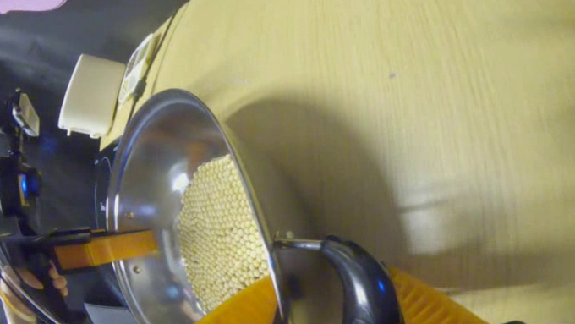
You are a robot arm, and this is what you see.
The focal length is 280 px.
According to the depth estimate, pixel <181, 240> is 282 mm from the camera.
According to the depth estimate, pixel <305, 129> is 203 mm from the camera.
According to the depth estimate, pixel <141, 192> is 278 mm from the camera.
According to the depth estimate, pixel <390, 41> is 166 mm from the camera.
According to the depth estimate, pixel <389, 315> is 81 mm from the camera.
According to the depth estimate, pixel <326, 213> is 182 mm from the camera.
